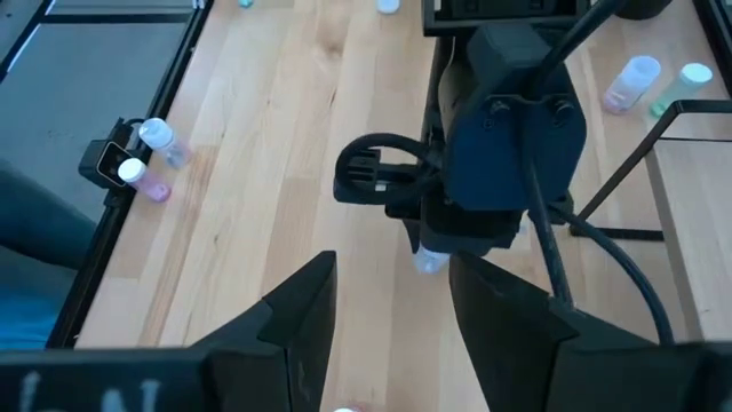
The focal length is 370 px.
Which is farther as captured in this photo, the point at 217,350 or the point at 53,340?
the point at 53,340

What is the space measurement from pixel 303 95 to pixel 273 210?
0.561 feet

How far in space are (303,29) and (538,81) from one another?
49.5 cm

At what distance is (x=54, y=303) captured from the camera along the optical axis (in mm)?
893

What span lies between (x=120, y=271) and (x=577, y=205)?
0.51 m

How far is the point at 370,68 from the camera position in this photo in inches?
20.19

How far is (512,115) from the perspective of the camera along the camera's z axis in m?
0.15

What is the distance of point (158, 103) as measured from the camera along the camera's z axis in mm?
520

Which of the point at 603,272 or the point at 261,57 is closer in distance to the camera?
the point at 603,272

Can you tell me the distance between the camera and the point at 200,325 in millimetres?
383

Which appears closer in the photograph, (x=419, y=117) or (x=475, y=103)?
(x=475, y=103)

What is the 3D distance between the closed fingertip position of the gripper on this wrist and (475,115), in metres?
0.08

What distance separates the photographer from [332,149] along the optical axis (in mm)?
460

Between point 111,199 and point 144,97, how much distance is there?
58.00 inches

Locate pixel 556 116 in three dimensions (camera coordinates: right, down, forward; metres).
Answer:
(0.078, -0.035, 0.150)

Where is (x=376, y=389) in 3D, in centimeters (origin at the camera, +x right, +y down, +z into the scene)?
(1.1, 17.2, 34.1)

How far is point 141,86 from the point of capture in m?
1.71

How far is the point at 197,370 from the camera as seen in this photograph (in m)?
0.03

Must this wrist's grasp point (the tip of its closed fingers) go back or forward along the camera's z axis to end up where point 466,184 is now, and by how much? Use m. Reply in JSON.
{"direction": "forward", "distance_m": 0.068}

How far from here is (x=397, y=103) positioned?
1.581 feet

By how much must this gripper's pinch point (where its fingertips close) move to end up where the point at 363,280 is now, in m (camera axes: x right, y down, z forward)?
(-0.012, 0.063, 0.278)

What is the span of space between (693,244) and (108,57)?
7.558 feet

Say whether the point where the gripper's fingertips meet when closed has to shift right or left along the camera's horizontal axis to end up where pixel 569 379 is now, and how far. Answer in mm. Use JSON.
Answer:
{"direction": "right", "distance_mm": 22}

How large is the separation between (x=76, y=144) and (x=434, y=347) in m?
1.85

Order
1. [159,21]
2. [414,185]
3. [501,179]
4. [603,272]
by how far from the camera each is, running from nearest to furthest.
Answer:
1. [501,179]
2. [414,185]
3. [603,272]
4. [159,21]

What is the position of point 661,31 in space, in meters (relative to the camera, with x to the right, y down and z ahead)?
(0.399, -0.230, 0.492)

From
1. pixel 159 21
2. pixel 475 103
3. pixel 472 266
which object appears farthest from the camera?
pixel 159 21
